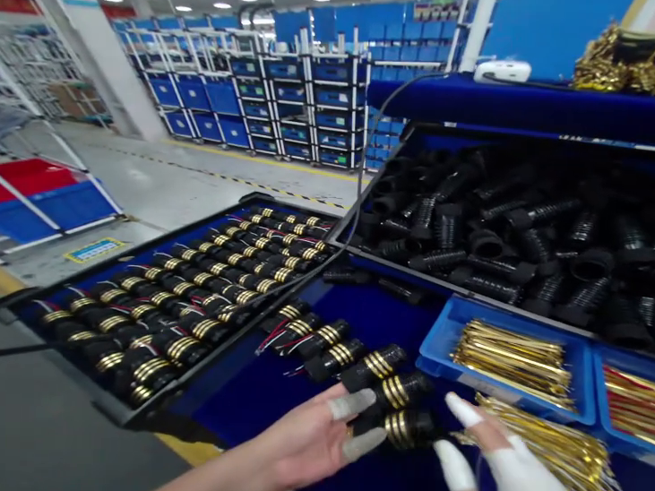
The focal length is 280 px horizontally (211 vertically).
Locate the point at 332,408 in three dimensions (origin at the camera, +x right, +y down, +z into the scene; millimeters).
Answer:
(7, 230, 288)

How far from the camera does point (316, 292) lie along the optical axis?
548 millimetres

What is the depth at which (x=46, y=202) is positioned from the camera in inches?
97.83

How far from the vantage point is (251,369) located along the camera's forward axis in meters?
0.43

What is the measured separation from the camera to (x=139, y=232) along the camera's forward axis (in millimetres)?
2919

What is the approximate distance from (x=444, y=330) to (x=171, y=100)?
5.76 meters

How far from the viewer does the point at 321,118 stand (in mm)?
3035

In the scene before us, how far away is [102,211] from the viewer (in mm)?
2761

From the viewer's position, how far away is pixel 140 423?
37.0cm

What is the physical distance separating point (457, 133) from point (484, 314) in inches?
18.03

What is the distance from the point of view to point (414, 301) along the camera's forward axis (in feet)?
1.57

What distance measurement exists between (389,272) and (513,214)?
0.22 metres

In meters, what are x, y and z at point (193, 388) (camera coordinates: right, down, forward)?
(-0.182, 0.266, 0.401)

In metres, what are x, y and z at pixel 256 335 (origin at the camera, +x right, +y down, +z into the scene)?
(-0.110, 0.193, 0.455)

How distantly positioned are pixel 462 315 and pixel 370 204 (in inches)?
11.87

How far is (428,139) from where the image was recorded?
0.56 meters
